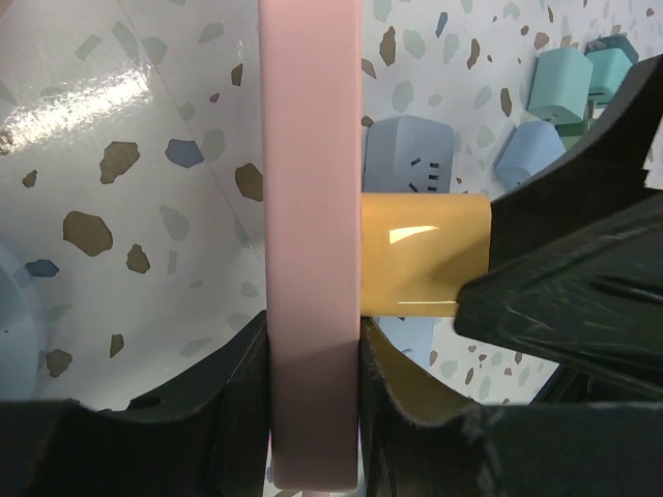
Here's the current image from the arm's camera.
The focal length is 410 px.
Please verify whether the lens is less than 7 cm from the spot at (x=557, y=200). no
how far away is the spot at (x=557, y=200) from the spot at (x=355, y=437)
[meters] ~0.126 m
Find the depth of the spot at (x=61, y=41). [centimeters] Estimated at 14.1 cm.
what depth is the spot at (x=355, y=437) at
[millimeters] It's 120 mm away.
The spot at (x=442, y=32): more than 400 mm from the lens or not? no
